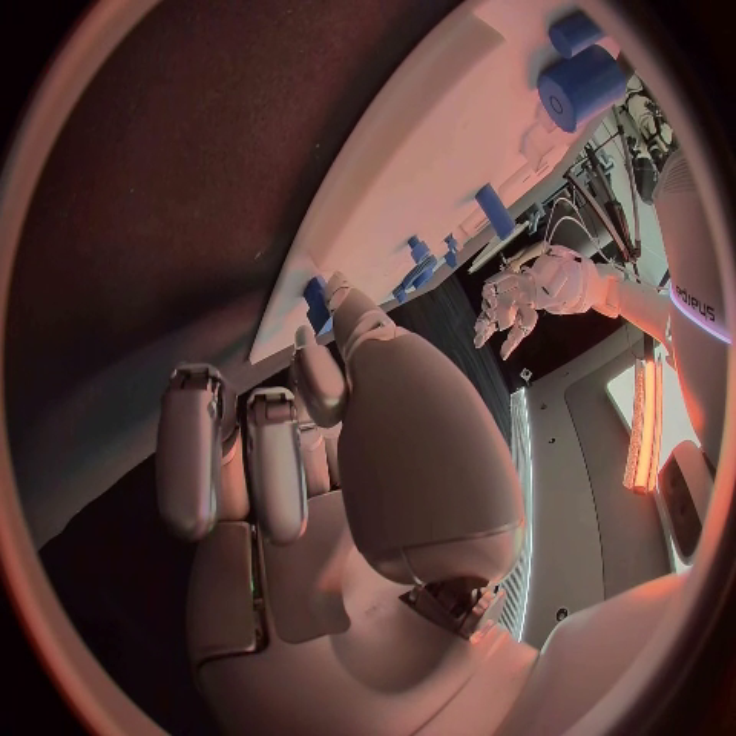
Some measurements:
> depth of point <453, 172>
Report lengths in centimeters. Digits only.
8.4
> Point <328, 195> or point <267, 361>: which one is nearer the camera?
point <328, 195>
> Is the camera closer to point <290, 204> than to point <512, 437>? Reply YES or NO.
YES
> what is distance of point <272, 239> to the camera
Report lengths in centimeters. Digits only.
8.4
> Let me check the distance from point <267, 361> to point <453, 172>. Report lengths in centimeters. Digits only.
21.4
